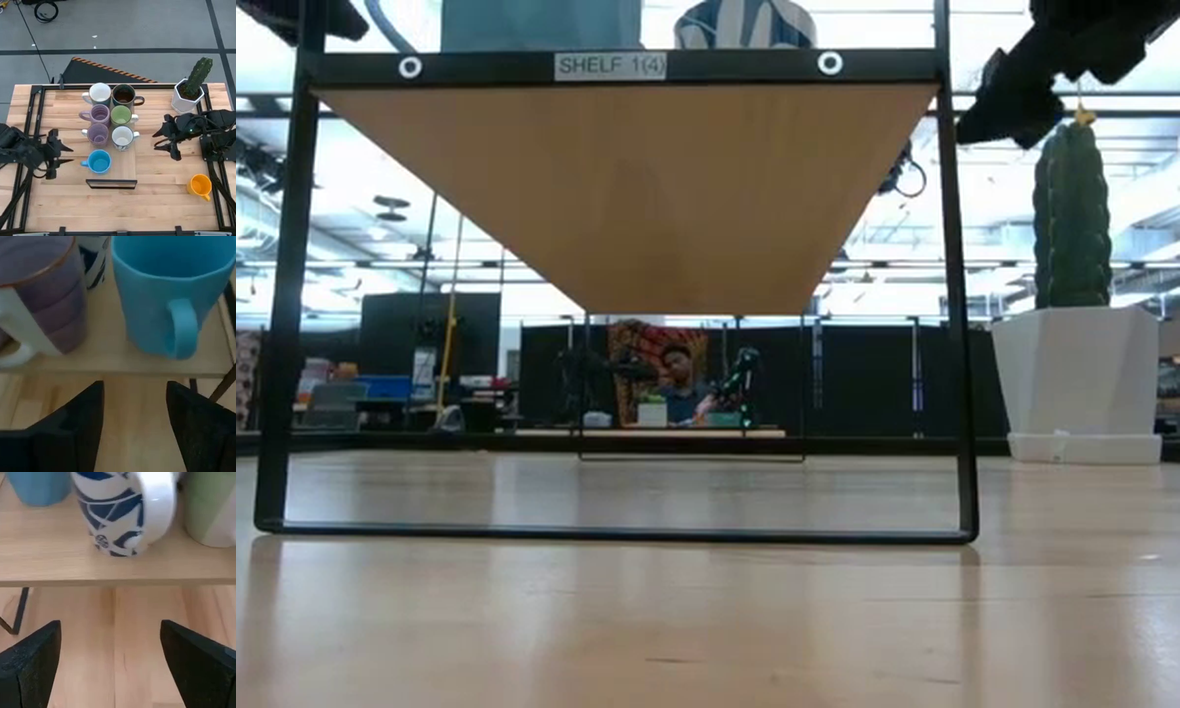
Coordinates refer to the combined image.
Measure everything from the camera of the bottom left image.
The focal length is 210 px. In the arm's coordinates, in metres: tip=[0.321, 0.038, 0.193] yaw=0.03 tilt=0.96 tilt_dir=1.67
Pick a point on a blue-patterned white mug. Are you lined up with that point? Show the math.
Blue-patterned white mug: at (122, 508)
Going straight down, the gripper lands at: (116, 691)
Offset right in the picture ≈ 0.011 m
Offset up in the picture ≈ 0.086 m
Picture right, in the arm's axes = (cos(yaw), sin(yaw)) = (cos(0.03), sin(0.03)) = (1.000, 0.030)
Picture up, in the arm's axes = (-sin(yaw), cos(yaw)) = (-0.030, 1.000)
Move = offset right × picture right + offset up × picture up = 0.011 × (1.000, 0.030) + 0.086 × (-0.030, 1.000) = (0.008, 0.086) m
New position = tip + move = (0.321, 0.038) + (0.008, 0.086) = (0.329, 0.124) m
Length of the move = √(0.008² + 0.086²) = 0.086 m
Lined up (within 0.02 m)? 0.086 ≥ 0.02, so no
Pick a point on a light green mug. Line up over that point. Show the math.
Light green mug: at (226, 505)
Going straight down, the gripper lands at: (116, 691)
Offset right in the picture ≈ 0.087 m
Offset up in the picture ≈ 0.093 m
Picture right, in the arm's axes = (cos(yaw), sin(yaw)) = (cos(0.03), sin(0.03)) = (1.000, 0.030)
Picture up, in the arm's axes = (-sin(yaw), cos(yaw)) = (-0.030, 1.000)
Move = offset right × picture right + offset up × picture up = 0.087 × (1.000, 0.030) + 0.093 × (-0.030, 1.000) = (0.084, 0.096) m
New position = tip + move = (0.321, 0.038) + (0.084, 0.096) = (0.405, 0.134) m
Length of the move = √(0.084² + 0.096²) = 0.128 m
Lined up before moving (within 0.02 m)? 0.128 ≥ 0.02, so no
